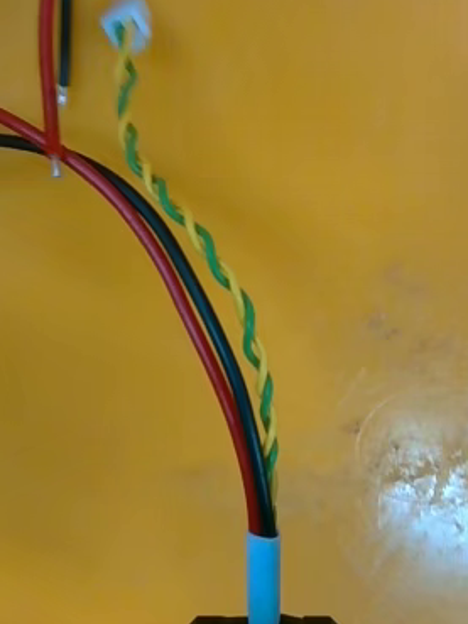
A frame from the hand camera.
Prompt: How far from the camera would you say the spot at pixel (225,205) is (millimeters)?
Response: 117 millimeters

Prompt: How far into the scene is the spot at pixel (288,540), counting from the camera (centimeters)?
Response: 15.5 centimeters

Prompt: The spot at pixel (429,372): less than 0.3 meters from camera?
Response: Yes

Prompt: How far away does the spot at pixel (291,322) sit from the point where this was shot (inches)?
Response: 5.0 inches

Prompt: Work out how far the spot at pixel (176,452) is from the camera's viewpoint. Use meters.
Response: 0.144 meters

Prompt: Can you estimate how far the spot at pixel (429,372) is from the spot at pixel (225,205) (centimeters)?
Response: 5.3 centimeters

